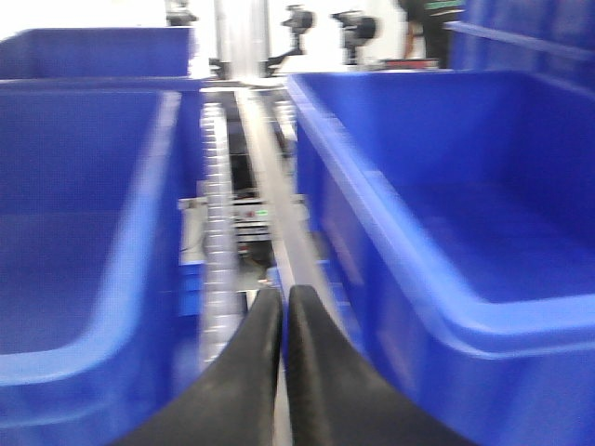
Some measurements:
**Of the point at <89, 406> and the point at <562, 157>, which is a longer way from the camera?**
The point at <562, 157>, by depth.

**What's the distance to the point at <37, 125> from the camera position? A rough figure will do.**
Depth: 21 in.

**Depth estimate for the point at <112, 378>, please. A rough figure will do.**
Around 7 in.

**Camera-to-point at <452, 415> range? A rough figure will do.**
Looks like 9 in.

